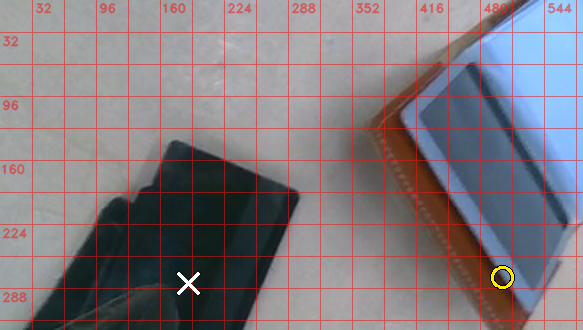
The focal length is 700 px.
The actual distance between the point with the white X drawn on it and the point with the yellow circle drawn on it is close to 120 mm.
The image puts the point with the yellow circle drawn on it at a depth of 257 mm.
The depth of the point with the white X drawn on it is 275 mm.
